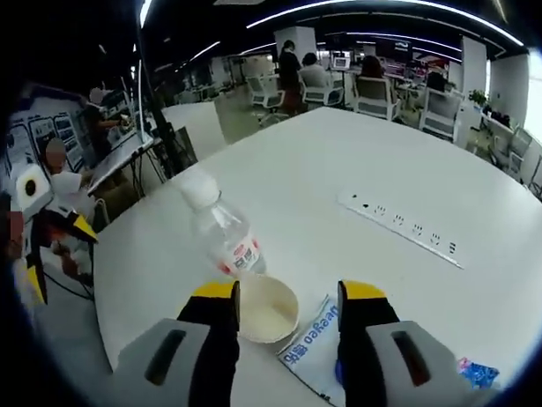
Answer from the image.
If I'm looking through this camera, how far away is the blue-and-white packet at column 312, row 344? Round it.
0.17 m
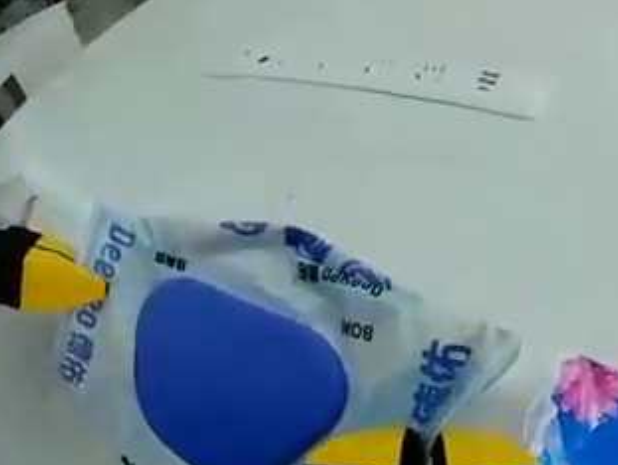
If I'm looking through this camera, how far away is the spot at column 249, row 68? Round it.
0.36 m
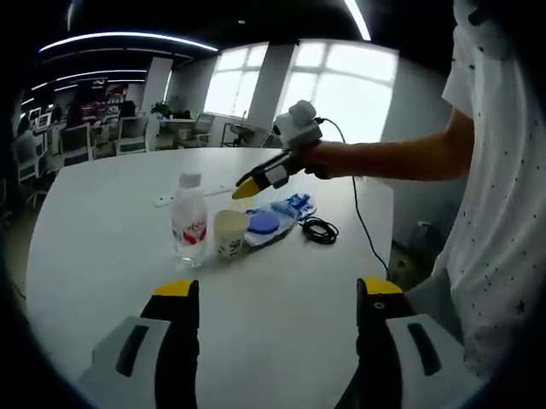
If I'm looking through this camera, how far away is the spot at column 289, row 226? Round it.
0.48 m
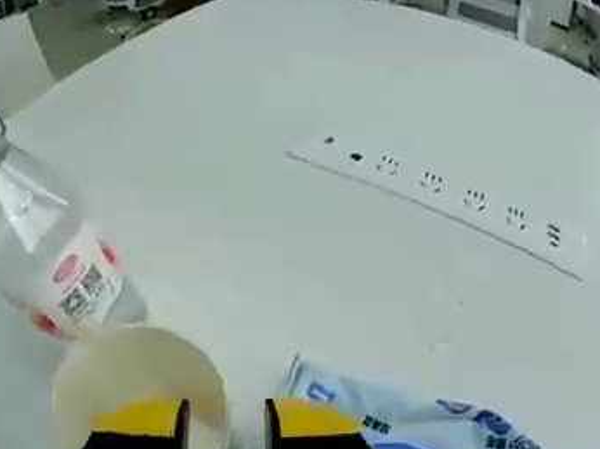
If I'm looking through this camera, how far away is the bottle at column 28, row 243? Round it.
0.11 m
